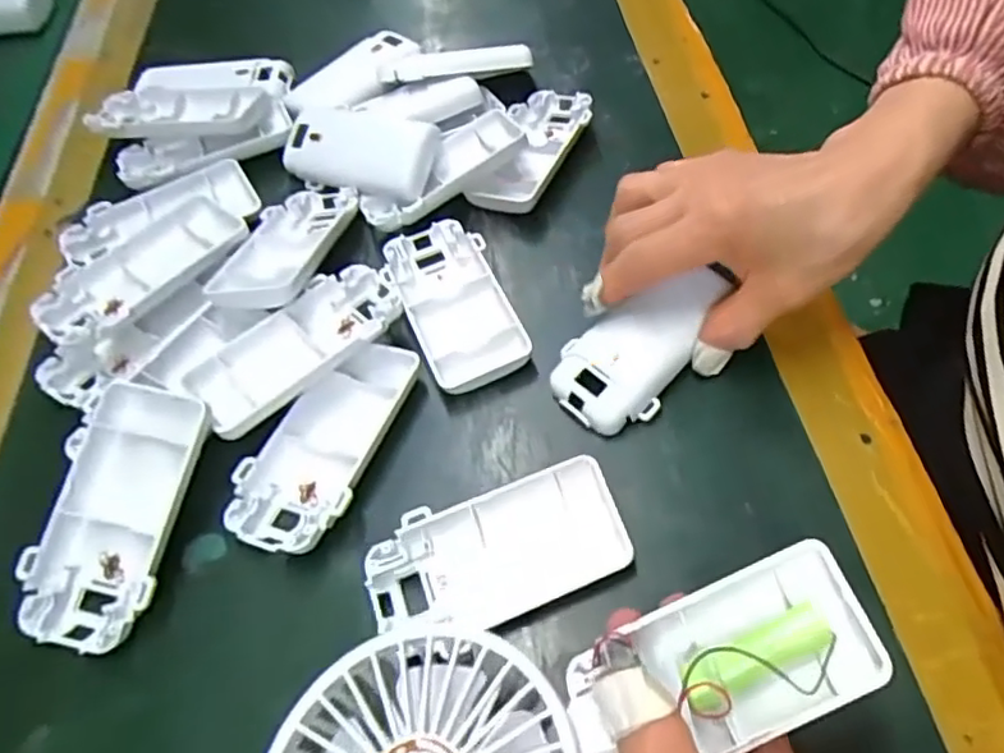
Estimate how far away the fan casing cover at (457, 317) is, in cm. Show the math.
Edges: (424, 229), (492, 382)
Real span: about 8.1 cm
Apparent span = sqrt((492 - 424)^2 + (382 - 229)^2) = 167 px
Focal length: about 720 px
Depth = focal length * real span / apparent span = 720 * 8.1 / 167 = 34.9 cm
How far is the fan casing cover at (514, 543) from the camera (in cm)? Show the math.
Edges: (369, 597), (620, 515)
Real span: about 10.1 cm
Apparent span = sqrt((620 - 369)^2 + (597 - 515)^2) = 264 px
Depth = focal length * real span / apparent span = 720 * 10.1 / 264 = 27.5 cm
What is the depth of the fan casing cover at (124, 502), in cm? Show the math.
Edges: (153, 387), (65, 648)
Real span: about 10.6 cm
Apparent span = sqrt((153 - 65)^2 + (648 - 387)^2) = 275 px
Depth = focal length * real span / apparent span = 720 * 10.6 / 275 = 27.8 cm
